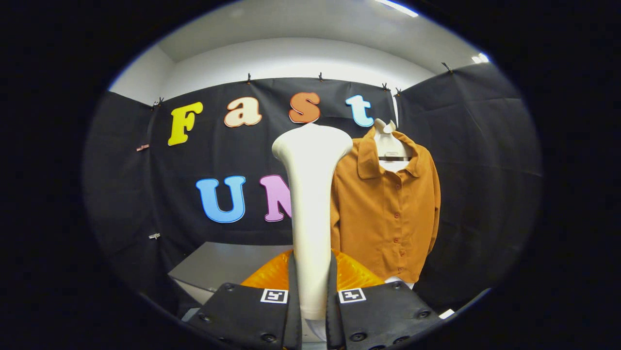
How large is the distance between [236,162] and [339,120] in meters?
0.706

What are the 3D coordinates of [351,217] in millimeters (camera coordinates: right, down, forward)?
(101, 108, 403)

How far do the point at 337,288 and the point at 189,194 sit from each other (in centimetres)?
102.9

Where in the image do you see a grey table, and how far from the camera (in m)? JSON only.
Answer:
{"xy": [218, 263], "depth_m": 0.399}

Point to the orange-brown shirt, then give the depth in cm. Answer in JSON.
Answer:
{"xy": [388, 214], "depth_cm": 40.8}

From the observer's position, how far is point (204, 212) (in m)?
0.788

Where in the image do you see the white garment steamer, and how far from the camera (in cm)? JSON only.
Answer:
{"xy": [310, 194], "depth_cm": 12.4}

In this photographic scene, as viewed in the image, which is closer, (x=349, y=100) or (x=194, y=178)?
(x=194, y=178)

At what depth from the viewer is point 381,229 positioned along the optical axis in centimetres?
40.3

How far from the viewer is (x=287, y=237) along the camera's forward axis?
3.011 ft

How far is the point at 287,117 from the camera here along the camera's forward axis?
88.3 cm

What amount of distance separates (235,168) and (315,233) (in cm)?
85.1

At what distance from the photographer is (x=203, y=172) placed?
0.774m

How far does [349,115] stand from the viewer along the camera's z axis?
970 mm

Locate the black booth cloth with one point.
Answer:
(485, 170)

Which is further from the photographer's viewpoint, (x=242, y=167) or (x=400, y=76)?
(x=400, y=76)

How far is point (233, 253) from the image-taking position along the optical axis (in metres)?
0.478

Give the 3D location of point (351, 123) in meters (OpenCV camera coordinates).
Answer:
(0.258, -0.448, 0.982)

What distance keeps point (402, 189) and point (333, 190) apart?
20.6 centimetres

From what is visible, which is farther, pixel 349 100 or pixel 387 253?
pixel 349 100

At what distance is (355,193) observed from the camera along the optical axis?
1.336 feet
